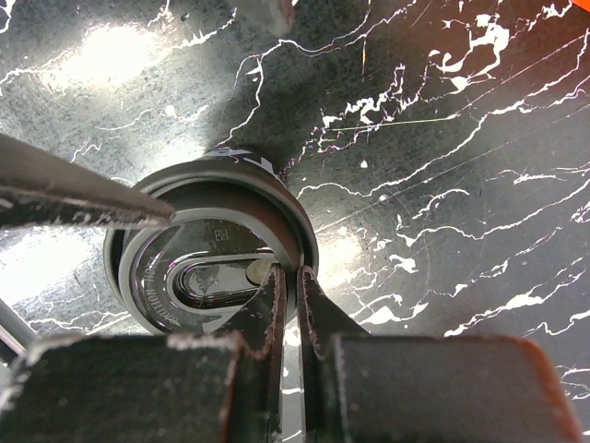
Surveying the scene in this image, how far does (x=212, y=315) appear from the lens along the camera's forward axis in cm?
15.2

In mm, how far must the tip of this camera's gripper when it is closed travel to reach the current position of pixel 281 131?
111

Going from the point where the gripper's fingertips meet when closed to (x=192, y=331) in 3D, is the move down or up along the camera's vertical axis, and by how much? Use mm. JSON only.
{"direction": "down", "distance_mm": 27}

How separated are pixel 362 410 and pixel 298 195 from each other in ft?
0.711

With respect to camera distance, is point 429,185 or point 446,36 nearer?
point 446,36

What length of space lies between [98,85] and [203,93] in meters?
0.063

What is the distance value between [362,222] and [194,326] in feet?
0.457

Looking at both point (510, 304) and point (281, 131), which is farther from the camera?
point (510, 304)

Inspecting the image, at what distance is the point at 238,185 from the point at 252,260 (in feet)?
0.098

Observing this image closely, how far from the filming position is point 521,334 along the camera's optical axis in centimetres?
29.2

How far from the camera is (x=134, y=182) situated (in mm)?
239

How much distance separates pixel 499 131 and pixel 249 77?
16.0 cm

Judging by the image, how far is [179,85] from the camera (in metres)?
0.216

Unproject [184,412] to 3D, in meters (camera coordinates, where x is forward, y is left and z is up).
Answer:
(0.030, 0.010, -0.016)

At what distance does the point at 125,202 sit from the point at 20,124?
0.199 metres

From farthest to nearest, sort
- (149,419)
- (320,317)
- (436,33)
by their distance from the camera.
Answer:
1. (436,33)
2. (320,317)
3. (149,419)

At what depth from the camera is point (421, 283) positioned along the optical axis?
27.2 centimetres

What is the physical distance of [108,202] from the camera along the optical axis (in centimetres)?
8.0

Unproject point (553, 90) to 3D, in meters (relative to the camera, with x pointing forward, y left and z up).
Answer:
(0.218, -0.156, 0.082)

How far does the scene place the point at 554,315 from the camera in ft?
0.932

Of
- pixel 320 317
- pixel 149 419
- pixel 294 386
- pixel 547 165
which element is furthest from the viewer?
pixel 547 165

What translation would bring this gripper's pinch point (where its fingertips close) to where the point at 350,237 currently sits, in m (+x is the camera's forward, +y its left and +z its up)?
(0.107, -0.039, 0.011)

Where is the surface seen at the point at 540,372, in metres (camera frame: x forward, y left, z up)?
(0.032, -0.022, -0.013)

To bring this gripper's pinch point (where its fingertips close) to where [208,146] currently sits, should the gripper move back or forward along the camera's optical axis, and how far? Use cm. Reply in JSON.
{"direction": "forward", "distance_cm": 8.1}

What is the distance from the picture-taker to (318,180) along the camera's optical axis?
0.240 meters

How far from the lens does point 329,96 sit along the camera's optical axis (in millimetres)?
219

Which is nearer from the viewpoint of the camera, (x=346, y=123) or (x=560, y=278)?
(x=346, y=123)
